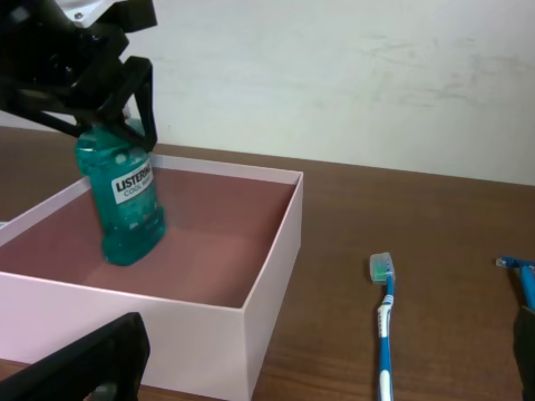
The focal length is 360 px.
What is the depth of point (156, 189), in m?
0.396
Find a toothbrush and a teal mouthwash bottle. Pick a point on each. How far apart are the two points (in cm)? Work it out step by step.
Toothbrush: pixel (381, 261), depth ≈ 37.4 cm
Teal mouthwash bottle: pixel (114, 162), depth ≈ 30.9 cm
Difference in the image plane ≈ 25.9 cm
Depth difference = 37.4 - 30.9 = 6.5 cm
Total distance = sqrt(difference in the image plane^2 + depth difference^2) = sqrt(25.9^2 + 6.5^2) = 26.7 cm
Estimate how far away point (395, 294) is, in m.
0.355
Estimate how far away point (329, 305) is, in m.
0.335
